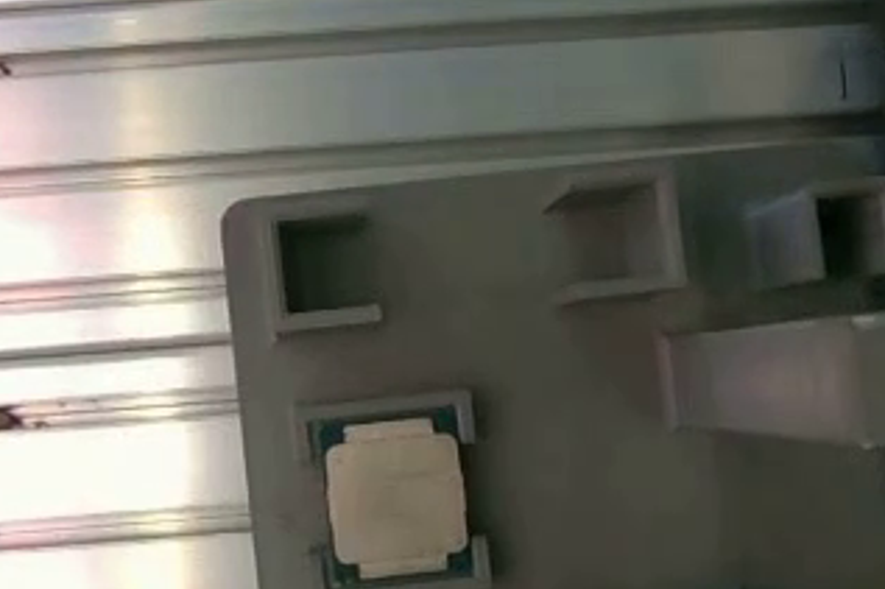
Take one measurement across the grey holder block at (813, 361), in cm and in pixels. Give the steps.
Real span ≈ 2.7 cm
Opposite edges: (809, 318), (821, 438)
Span in pixels = √((821 − 809)² + (438 − 318)²) = 121 px
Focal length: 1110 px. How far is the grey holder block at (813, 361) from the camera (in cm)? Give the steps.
Distance from the camera = focal length × real span ÷ span in pixels = 1110 × 2.7 ÷ 121 = 24.8 cm
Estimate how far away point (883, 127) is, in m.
0.380
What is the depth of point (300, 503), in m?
0.360
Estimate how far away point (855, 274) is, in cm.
35.1
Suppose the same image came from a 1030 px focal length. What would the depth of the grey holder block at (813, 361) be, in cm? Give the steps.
Distance from the camera = focal length × real span ÷ span in pixels = 1030 × 2.7 ÷ 121 = 23.0 cm
